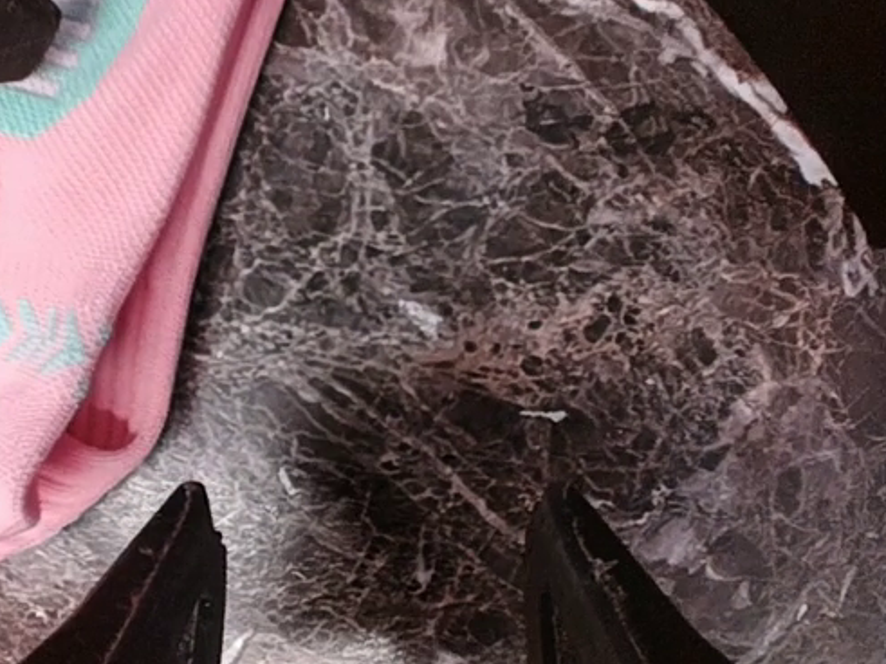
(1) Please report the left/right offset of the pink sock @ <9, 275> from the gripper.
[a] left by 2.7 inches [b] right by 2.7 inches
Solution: a
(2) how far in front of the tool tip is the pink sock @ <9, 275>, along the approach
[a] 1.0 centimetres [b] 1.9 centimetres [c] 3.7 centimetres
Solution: c
